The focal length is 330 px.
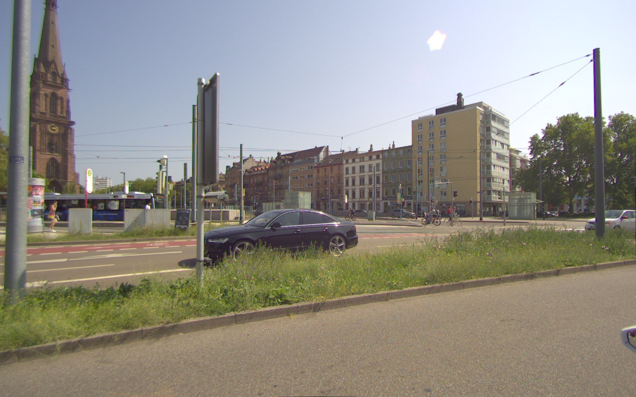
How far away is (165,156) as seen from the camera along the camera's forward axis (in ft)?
68.6

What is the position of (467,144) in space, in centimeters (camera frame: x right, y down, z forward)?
(3187, -1184, 7077)

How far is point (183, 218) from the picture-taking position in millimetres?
15501

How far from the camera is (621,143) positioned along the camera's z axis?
60.0m

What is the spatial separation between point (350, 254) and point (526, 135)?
7806 cm

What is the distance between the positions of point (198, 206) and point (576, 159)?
77.5 meters

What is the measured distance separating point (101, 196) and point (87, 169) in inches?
685

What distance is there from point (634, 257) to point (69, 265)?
48.6ft

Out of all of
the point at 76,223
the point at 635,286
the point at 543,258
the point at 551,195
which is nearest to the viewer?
the point at 635,286

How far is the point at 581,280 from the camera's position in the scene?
6512 millimetres

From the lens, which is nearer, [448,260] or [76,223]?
[448,260]

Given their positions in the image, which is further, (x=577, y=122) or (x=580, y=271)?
(x=577, y=122)

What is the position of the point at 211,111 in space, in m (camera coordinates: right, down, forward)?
(-1.61, -1.27, 4.82)

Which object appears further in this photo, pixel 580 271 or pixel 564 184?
pixel 564 184

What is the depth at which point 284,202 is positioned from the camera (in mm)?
55224

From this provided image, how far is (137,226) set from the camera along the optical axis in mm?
14474

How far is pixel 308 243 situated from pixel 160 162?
17.0m

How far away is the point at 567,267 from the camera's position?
24.4 ft

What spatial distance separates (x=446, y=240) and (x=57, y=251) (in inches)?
478

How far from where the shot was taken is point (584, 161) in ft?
201

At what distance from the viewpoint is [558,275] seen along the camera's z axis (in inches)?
271

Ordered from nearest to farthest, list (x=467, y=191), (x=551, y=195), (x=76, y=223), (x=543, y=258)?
1. (x=543, y=258)
2. (x=76, y=223)
3. (x=551, y=195)
4. (x=467, y=191)

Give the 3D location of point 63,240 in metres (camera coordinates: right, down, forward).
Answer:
(-9.98, 1.46, 12.66)
